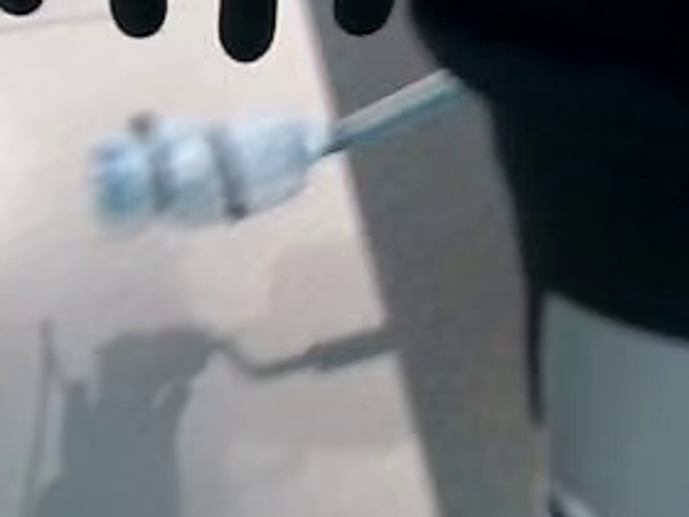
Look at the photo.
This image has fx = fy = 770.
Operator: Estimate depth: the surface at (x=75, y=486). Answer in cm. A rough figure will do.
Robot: 51
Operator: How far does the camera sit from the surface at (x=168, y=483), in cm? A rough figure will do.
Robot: 53
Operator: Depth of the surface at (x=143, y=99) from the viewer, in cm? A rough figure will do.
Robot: 58
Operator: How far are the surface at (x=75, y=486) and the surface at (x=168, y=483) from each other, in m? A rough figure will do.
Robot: 0.07
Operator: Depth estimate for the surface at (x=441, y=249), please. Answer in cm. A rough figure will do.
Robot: 64
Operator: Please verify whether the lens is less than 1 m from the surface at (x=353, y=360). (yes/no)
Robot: Yes
